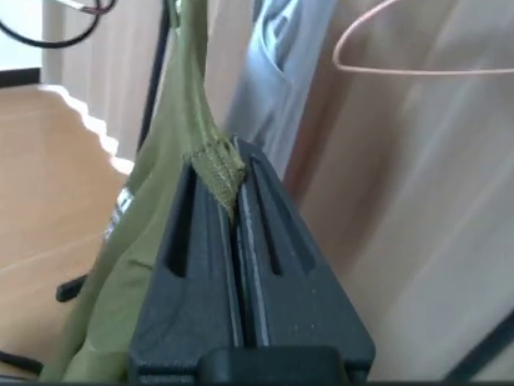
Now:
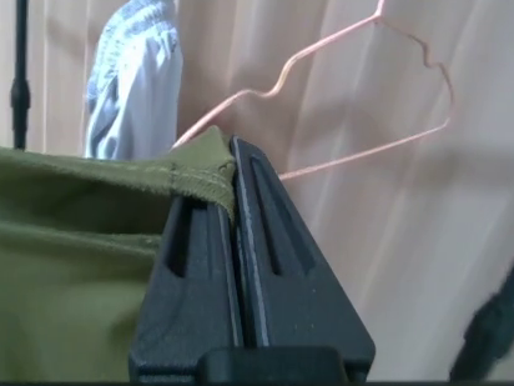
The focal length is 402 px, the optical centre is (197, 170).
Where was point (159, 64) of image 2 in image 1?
out of view
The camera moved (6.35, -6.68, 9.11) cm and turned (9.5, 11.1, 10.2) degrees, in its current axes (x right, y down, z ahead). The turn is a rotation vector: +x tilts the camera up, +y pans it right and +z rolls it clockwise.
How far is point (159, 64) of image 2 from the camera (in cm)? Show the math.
Same point in image 1: out of view, so can't triangulate
Depth ≈ 41.1 cm
